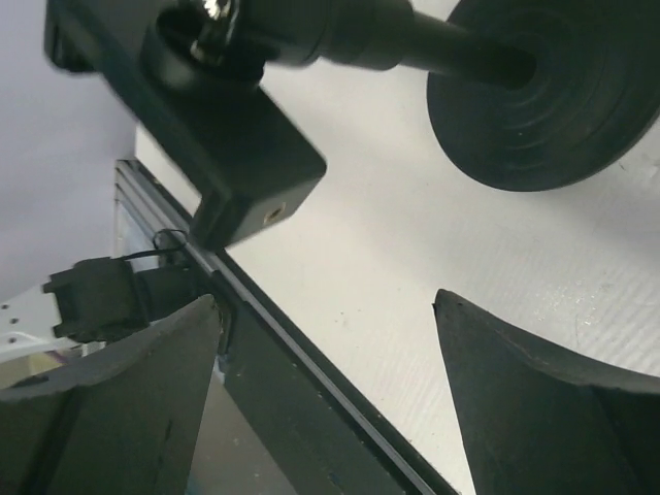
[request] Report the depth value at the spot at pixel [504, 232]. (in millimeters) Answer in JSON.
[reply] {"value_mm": 218}
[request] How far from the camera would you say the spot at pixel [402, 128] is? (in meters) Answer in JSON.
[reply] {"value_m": 0.258}
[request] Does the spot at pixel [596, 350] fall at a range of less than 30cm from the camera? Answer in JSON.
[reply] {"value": true}
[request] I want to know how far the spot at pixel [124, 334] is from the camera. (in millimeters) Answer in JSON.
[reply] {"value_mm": 431}
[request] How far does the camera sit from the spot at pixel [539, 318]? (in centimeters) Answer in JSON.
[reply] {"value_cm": 21.1}
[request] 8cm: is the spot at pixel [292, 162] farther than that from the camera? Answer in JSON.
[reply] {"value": true}
